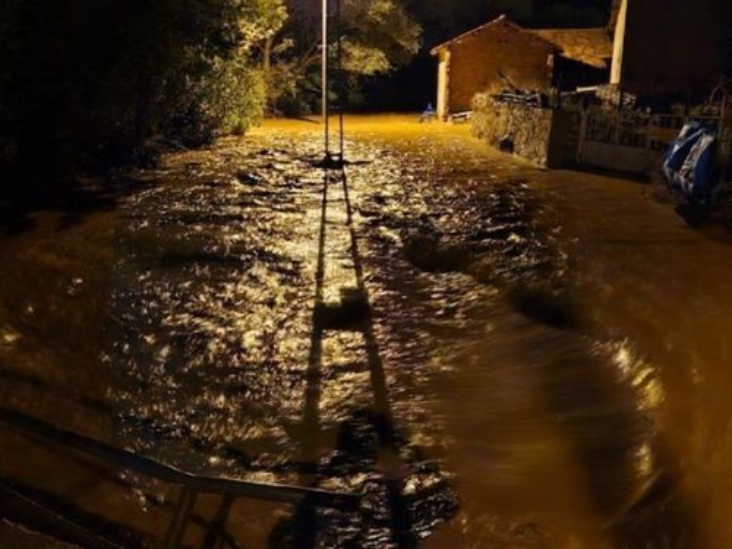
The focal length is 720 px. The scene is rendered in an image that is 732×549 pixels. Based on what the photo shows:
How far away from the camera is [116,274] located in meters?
8.99

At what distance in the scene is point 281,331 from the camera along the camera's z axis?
7713mm

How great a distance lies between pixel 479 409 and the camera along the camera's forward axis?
242 inches

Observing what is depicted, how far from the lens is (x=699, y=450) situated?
5087 mm

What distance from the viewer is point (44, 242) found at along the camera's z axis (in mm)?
9878

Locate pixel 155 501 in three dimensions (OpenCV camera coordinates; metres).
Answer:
(-1.40, 1.52, 4.86)

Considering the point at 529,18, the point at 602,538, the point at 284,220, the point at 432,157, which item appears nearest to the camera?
the point at 602,538

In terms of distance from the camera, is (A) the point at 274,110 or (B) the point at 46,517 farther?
(A) the point at 274,110

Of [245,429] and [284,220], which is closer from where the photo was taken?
[245,429]

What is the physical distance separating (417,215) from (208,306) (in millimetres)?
5059

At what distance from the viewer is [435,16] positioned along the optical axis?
128 feet

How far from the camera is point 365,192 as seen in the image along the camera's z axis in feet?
47.5

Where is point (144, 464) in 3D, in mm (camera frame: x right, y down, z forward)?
(-854, 733, 2805)

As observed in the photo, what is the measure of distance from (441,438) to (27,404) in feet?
10.7

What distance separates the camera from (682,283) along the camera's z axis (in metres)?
8.16

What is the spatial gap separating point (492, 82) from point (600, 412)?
26.7 meters

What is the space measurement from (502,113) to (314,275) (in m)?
12.9

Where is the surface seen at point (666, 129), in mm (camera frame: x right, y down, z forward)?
(5959, -2871, 14237)

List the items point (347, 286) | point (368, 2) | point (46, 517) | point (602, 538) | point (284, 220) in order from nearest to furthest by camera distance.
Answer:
point (46, 517) < point (602, 538) < point (347, 286) < point (284, 220) < point (368, 2)

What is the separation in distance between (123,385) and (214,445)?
4.23ft

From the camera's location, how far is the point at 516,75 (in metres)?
30.4

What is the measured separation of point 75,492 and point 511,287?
214 inches

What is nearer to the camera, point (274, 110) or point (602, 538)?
point (602, 538)
